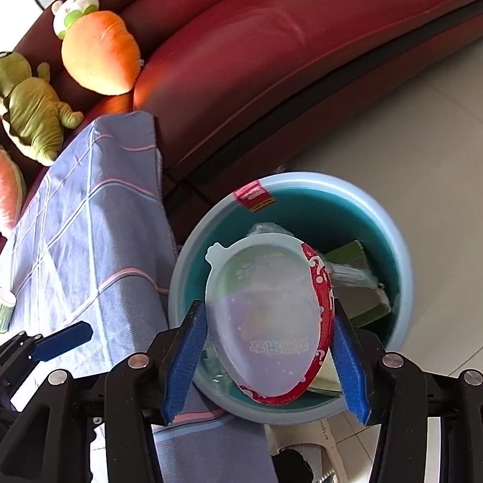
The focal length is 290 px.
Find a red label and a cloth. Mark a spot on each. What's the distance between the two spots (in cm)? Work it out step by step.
Red label: at (253, 197), depth ≈ 29.6 cm
Cloth: at (89, 252), depth ≈ 28.8 cm
Difference in the image plane ≈ 20.2 cm
Depth difference = 29.6 − 28.8 = 0.8 cm
Total distance = √(difference in the image plane² + depth difference²) = √(20.2² + 0.8²) = 20.2 cm
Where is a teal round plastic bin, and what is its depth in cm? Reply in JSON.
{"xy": [328, 212], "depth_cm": 29.5}
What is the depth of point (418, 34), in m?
0.50
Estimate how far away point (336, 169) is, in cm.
76.1
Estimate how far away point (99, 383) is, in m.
0.07
